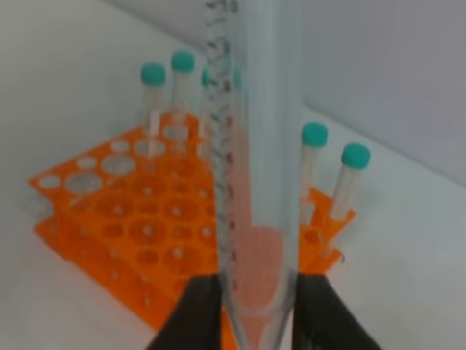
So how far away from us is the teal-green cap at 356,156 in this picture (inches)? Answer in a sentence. The depth of the teal-green cap at 356,156 is 17.1 in.
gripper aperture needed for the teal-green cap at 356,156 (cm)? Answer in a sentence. From the image, the width of the teal-green cap at 356,156 is estimated at 2.0 cm.
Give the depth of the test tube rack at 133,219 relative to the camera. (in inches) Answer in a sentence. Relative to the camera, the test tube rack at 133,219 sits at a depth of 16.9 in.
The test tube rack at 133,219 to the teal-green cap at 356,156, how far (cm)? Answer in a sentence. Going straight from the test tube rack at 133,219 to the teal-green cap at 356,156 covers 17.1 cm.
